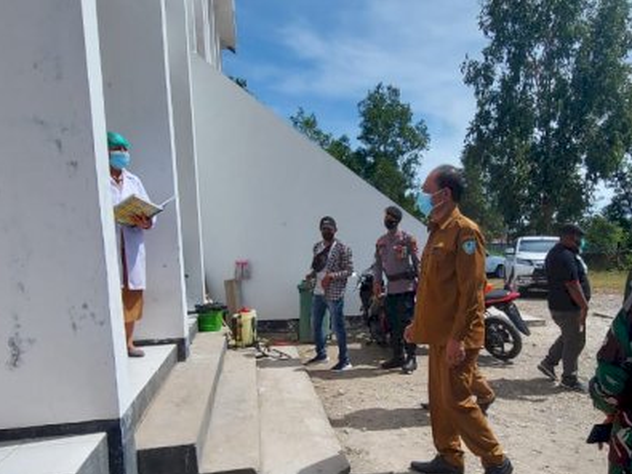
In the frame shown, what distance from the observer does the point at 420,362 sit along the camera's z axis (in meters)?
7.12

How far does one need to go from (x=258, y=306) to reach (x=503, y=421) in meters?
5.47

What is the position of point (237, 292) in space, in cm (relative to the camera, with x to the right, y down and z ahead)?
(-129, 98, 938)

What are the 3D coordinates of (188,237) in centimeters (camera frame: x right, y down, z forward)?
(-153, 6, 692)

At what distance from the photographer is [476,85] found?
71.3ft

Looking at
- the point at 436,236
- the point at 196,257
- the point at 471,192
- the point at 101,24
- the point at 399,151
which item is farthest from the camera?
the point at 399,151

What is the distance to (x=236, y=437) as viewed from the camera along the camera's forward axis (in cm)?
357

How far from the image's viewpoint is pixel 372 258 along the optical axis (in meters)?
9.66

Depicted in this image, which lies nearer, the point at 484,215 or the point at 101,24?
the point at 101,24

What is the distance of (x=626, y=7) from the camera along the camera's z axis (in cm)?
1980

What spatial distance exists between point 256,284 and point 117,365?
6.70m

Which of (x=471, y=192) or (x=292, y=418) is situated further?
(x=471, y=192)

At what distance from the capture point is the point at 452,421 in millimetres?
3304

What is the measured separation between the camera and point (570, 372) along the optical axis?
5776 mm

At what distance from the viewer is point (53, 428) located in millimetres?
2735

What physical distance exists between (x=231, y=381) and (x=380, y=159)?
31.9 meters

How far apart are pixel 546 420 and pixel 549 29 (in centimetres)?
1898

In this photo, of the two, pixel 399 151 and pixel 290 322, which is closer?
pixel 290 322

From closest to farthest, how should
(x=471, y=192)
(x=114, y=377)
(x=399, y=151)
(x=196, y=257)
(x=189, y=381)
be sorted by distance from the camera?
(x=114, y=377), (x=189, y=381), (x=196, y=257), (x=471, y=192), (x=399, y=151)

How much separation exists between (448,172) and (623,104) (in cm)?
1961

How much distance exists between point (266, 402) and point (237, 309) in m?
4.38

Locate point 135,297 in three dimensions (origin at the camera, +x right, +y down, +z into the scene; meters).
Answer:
(-1.40, 0.50, 4.44)

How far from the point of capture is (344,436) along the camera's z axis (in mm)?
4362
